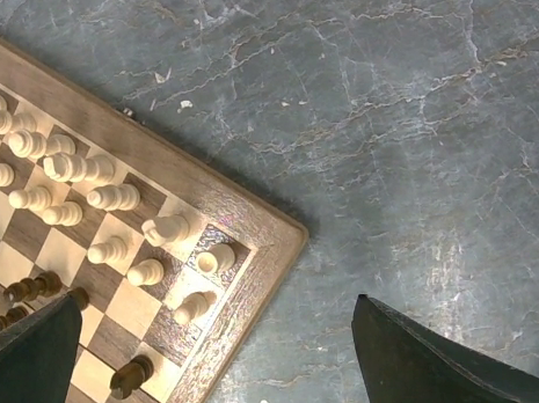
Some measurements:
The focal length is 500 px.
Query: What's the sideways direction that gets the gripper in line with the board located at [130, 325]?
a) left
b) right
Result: a
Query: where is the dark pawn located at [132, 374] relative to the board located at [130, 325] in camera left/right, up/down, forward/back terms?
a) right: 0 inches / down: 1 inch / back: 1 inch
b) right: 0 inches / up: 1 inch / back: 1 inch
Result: a
